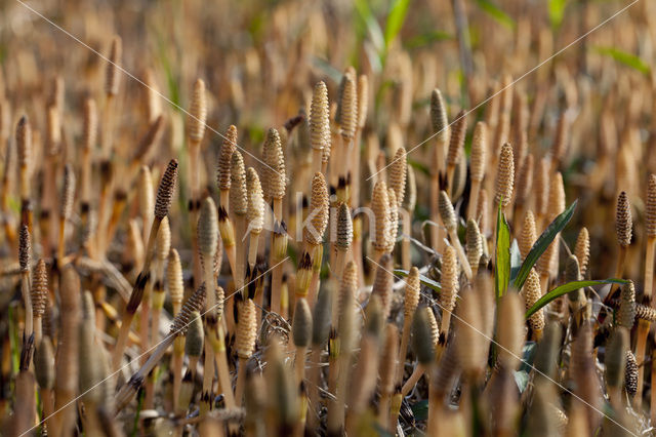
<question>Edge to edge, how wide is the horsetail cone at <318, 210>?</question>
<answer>0.7 centimetres</answer>
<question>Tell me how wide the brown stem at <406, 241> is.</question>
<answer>0.3 centimetres</answer>
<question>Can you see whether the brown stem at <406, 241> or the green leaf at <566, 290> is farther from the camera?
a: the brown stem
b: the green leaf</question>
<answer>a</answer>
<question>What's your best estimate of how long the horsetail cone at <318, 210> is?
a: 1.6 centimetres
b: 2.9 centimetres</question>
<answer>b</answer>
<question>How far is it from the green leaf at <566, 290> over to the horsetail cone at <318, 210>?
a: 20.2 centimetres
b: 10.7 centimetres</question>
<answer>b</answer>
